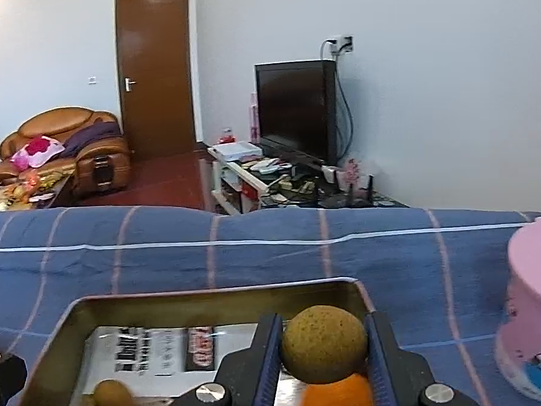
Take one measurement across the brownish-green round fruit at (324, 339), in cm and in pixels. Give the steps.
Real size ≈ 2.4 cm
Edge pixels: (324, 305), (324, 384)
Apparent size = 384 - 305 = 79 px
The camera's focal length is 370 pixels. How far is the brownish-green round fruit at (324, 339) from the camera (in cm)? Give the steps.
Depth = focal length * real size / apparent size = 370 * 2.4 / 79 = 11.2 cm
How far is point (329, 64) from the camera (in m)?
1.40
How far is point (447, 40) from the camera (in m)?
1.02
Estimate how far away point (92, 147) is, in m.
2.81
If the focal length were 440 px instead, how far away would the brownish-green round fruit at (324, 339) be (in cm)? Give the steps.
Depth = focal length * real size / apparent size = 440 * 2.4 / 79 = 13.4 cm
